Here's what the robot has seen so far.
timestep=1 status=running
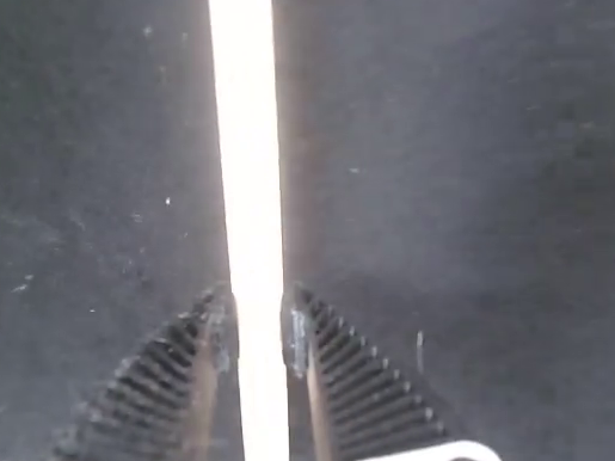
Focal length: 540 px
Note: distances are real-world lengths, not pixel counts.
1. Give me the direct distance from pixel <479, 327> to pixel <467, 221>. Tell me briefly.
Estimated: 34mm.
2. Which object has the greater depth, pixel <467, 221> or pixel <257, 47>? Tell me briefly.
Pixel <467, 221>, I'd say.
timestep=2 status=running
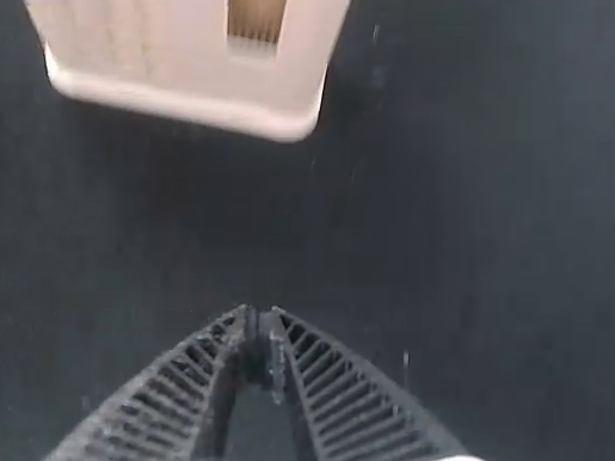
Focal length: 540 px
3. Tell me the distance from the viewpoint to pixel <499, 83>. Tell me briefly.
293mm from the camera.
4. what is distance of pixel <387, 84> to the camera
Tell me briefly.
282mm from the camera.
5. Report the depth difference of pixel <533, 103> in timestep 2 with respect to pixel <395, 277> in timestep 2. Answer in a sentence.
I'd say 44mm.
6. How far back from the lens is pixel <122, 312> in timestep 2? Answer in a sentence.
That's 224mm.
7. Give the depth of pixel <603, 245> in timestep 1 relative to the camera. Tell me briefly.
Roughly 156mm.
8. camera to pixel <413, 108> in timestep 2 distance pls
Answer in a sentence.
The camera is 280mm from pixel <413, 108> in timestep 2.
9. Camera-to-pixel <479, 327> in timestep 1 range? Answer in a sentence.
I'd say 161mm.
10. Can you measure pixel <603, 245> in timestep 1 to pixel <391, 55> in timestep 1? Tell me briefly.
About 83mm apart.
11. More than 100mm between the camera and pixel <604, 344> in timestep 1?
yes
